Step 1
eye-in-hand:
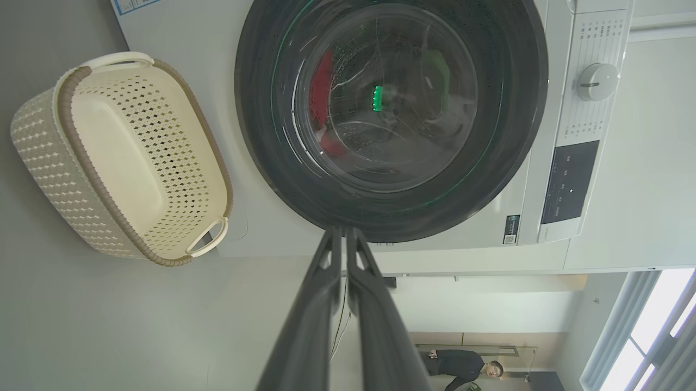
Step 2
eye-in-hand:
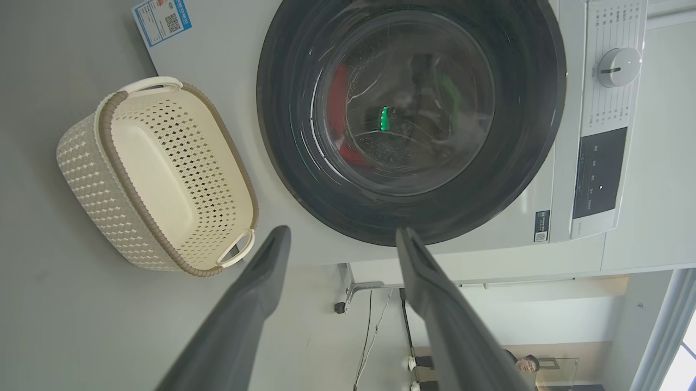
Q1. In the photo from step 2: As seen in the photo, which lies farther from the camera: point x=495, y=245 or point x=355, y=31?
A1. That would be point x=495, y=245.

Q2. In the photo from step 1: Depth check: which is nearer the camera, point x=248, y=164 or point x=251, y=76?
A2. The nearer one is point x=251, y=76.

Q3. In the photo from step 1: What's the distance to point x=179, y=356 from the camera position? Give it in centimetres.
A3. I'd estimate 56.1 cm.

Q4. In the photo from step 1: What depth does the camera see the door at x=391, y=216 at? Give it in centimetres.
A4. Maybe 50.1 cm.

